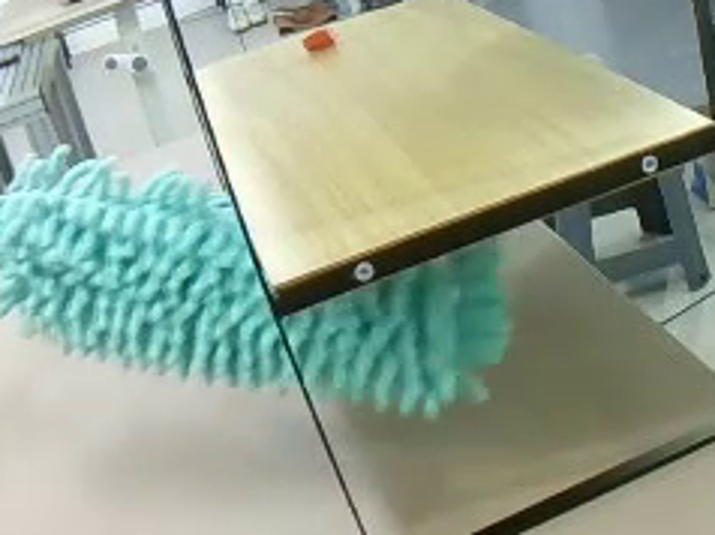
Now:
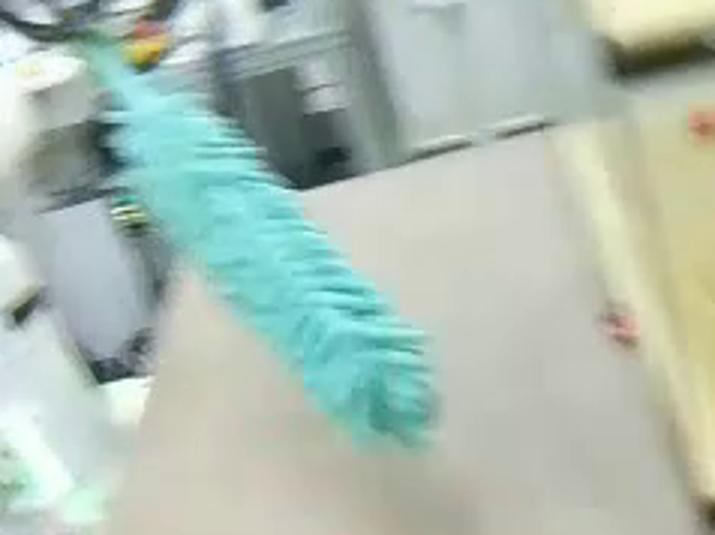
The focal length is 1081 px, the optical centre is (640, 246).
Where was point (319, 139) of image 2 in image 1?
hidden
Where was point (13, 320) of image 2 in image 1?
out of view
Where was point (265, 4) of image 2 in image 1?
out of view
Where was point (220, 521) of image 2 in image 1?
out of view
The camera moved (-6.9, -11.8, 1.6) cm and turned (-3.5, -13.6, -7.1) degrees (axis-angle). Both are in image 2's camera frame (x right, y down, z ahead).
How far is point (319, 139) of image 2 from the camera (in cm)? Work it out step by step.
Same point in image 1: hidden, so can't triangulate
Estimated depth ≈ 268.9 cm
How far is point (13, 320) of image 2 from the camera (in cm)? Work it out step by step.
Same point in image 1: out of view, so can't triangulate
Estimated depth ≈ 88.9 cm
